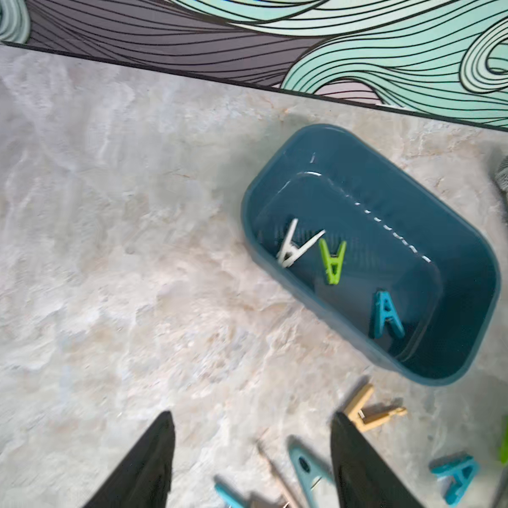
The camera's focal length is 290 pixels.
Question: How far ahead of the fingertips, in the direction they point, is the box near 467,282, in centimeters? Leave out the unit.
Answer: 19.3

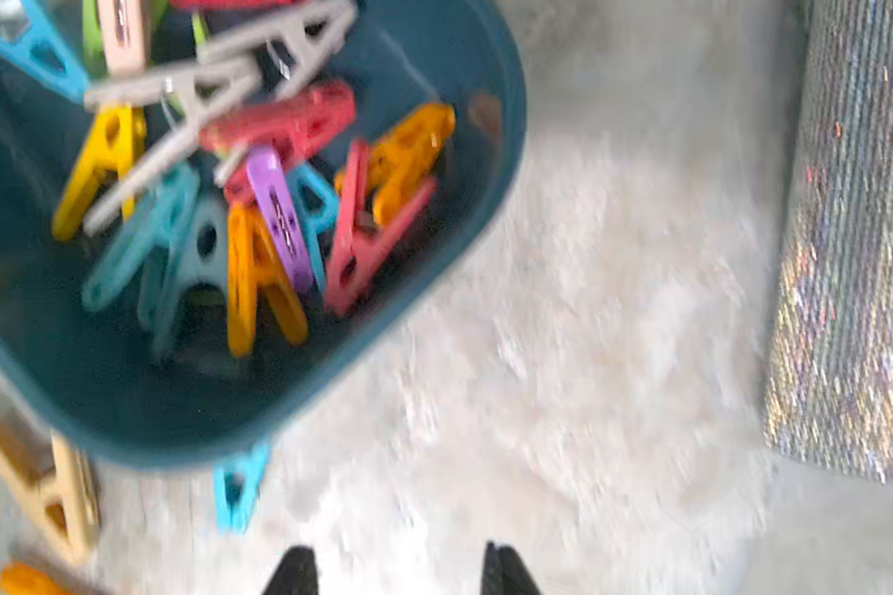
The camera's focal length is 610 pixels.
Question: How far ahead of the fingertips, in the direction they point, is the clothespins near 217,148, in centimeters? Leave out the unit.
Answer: 13.3

